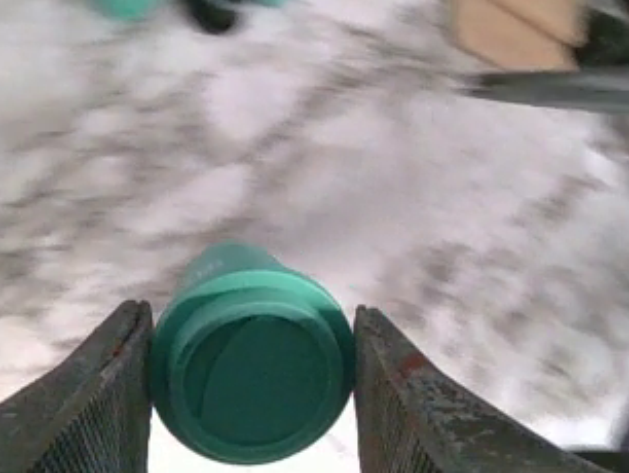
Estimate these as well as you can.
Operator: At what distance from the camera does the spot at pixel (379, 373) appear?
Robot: 114 millimetres
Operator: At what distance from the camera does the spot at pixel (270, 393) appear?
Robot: 135 millimetres
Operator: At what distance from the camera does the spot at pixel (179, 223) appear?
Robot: 387 millimetres
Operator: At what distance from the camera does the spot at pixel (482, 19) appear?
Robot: 555 millimetres
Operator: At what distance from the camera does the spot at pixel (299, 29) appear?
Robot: 475 millimetres
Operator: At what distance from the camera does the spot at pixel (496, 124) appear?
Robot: 533 millimetres
